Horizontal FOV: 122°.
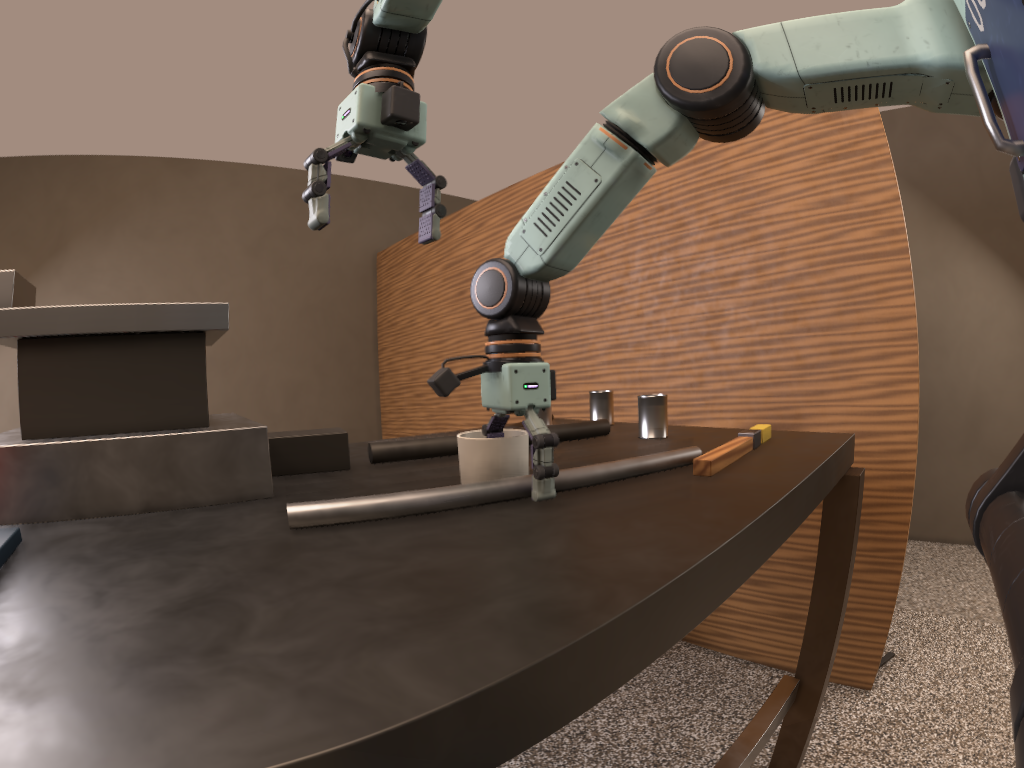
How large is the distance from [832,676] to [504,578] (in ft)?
4.794

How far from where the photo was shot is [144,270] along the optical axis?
7.126 ft

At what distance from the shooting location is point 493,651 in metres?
0.223

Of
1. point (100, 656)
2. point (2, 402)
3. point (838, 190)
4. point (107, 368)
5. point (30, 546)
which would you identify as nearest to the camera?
point (100, 656)

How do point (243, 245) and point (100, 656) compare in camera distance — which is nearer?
point (100, 656)

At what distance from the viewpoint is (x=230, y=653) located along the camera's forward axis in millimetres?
200

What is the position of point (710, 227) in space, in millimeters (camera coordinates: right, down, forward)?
(628, -495, 1384)

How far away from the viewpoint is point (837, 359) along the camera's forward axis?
3.643ft

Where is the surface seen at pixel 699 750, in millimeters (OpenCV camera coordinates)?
(486, 950, 932)

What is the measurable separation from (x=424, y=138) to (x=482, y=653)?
0.435 meters

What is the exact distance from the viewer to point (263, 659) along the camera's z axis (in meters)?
0.200

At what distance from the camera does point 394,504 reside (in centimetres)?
45.7

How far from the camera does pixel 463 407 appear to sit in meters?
2.452

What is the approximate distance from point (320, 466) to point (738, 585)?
593 millimetres

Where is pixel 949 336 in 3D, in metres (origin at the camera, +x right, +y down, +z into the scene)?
(2.251, -0.244, 1.753)

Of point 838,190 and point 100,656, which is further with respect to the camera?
point 838,190

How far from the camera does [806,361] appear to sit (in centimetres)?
118.2

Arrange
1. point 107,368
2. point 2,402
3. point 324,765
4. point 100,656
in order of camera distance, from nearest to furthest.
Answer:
1. point 324,765
2. point 100,656
3. point 107,368
4. point 2,402

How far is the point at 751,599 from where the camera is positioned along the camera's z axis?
1308 mm

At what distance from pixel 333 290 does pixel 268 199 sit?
756 mm

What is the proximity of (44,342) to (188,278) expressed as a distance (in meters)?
2.469

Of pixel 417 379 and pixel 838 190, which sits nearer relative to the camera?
pixel 838 190

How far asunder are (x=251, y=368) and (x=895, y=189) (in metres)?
3.140
